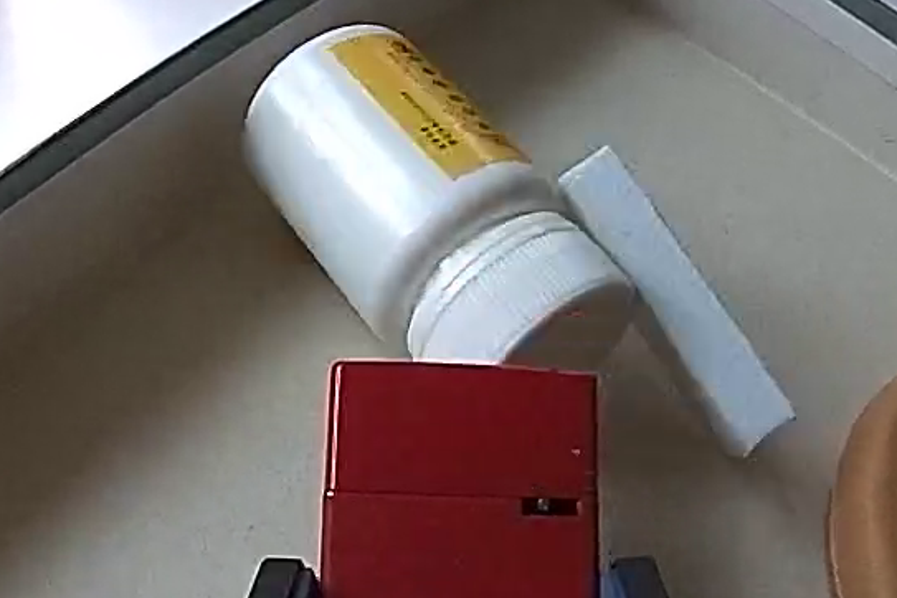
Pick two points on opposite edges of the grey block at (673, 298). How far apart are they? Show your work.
Physical size ~ 5.1 cm
Endpoints: (583, 160), (765, 438)
Size in pixels = sqrt((765 - 583)**2 + (438 - 160)**2) = 332 px
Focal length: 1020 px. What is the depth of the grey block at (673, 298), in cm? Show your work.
Distance from the camera = focal length * physical size / size in pixels = 1020 * 5.1 / 332 = 15.7 cm
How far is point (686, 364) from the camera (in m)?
0.147
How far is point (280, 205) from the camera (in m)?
0.163
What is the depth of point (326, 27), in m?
0.179
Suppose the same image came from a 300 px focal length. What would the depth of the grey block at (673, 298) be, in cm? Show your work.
Distance from the camera = focal length * physical size / size in pixels = 300 * 5.1 / 332 = 4.6 cm
